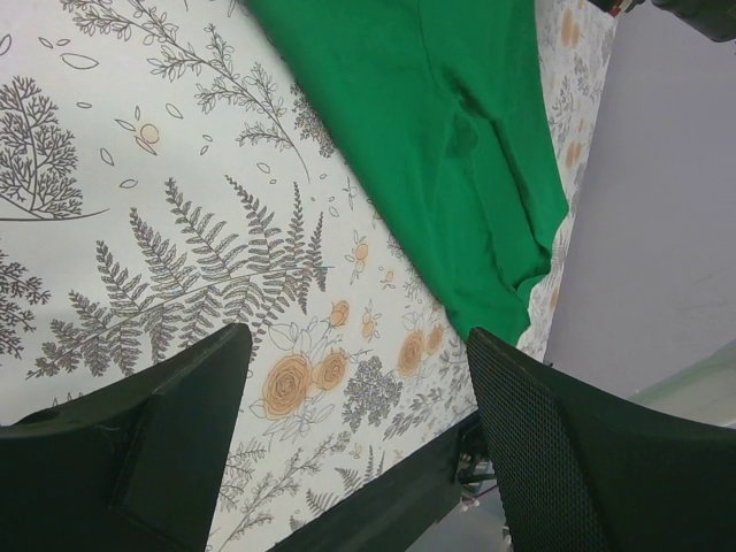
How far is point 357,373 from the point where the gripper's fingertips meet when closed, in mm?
186

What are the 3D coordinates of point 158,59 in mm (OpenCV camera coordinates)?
(-77, -85, 171)

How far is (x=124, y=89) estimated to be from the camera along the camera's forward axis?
0.540 ft

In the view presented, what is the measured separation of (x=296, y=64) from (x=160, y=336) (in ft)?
0.47

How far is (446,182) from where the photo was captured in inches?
13.93

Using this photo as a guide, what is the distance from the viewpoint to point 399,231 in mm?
317

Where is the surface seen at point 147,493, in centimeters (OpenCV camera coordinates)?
(-3.8, 3.9, 8.1)

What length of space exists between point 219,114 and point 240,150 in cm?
1.9

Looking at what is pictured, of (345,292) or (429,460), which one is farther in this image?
(429,460)

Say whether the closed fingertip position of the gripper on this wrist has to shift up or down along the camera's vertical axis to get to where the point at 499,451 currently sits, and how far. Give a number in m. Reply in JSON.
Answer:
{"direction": "down", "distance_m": 0.026}

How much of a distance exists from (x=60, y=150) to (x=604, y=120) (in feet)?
2.65

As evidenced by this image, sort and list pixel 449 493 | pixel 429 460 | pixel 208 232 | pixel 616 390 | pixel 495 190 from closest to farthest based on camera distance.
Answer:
pixel 208 232 < pixel 495 190 < pixel 429 460 < pixel 449 493 < pixel 616 390

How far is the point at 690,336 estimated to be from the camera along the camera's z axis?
27.47 inches

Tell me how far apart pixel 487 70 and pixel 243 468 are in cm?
32.6

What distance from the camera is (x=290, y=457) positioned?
0.29m

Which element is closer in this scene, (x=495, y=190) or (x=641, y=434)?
(x=641, y=434)

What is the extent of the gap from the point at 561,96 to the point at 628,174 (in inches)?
9.98

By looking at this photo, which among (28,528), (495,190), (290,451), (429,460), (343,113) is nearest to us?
(28,528)

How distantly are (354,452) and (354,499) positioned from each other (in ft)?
0.16

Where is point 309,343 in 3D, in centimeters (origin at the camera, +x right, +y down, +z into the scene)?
(-3.0, 3.9, 28.0)

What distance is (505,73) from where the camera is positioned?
14.83 inches

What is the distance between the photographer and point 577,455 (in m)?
0.07

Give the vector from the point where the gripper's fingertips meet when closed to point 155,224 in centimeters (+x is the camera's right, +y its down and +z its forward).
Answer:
(-8.3, -4.1, 3.6)

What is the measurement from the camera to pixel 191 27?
179 mm

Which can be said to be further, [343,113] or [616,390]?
[616,390]

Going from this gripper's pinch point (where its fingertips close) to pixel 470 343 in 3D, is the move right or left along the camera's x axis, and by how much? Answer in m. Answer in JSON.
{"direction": "right", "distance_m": 0.037}

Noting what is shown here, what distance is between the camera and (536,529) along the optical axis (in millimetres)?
90
